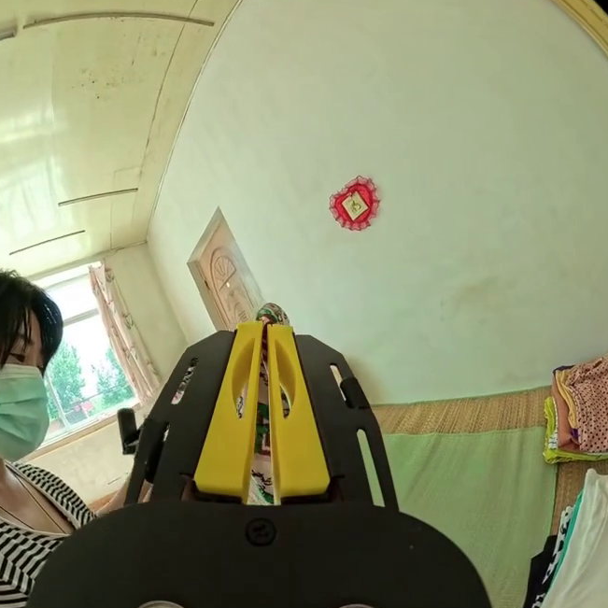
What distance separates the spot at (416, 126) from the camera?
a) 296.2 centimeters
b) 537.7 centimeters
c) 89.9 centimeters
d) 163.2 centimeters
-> c) 89.9 centimeters
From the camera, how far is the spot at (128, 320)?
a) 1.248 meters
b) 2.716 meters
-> b) 2.716 meters
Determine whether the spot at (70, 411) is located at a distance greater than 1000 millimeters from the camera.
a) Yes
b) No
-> a) Yes
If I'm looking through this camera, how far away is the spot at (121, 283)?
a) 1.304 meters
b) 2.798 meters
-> b) 2.798 meters
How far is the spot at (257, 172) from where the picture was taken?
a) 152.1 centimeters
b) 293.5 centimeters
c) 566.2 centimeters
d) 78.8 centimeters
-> a) 152.1 centimeters
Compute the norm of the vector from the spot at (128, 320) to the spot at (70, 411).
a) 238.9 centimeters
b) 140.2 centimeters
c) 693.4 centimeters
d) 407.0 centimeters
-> b) 140.2 centimeters
